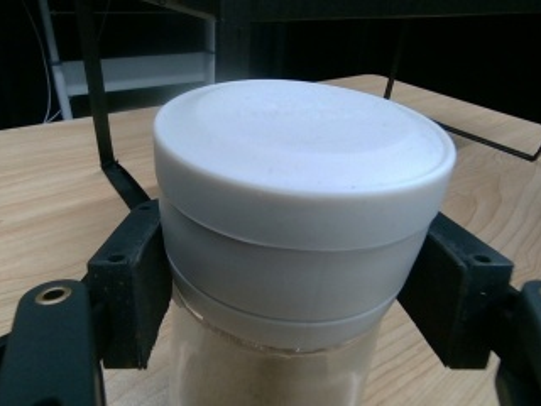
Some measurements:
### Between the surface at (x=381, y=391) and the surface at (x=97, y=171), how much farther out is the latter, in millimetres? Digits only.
107

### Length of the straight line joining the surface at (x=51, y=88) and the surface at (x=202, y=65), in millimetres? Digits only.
659

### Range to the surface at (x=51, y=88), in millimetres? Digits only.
1509

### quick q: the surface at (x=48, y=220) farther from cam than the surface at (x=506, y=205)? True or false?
False.

